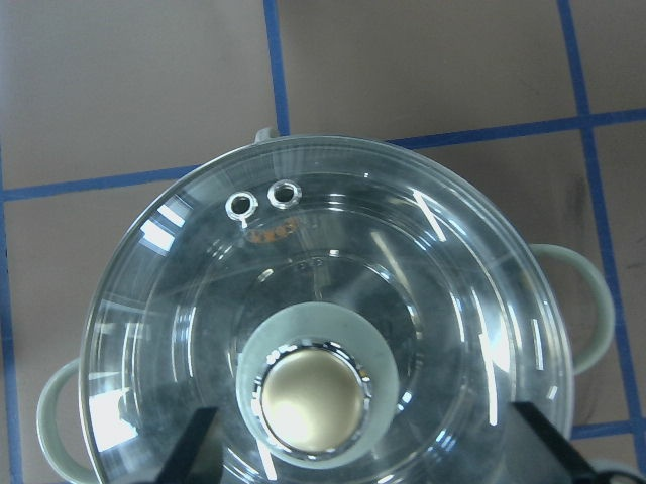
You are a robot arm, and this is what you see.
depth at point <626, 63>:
37.5 centimeters.
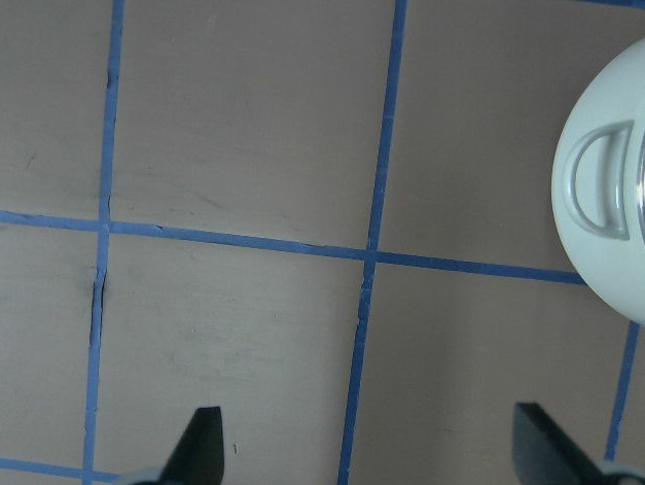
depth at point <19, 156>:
42.3 centimeters.
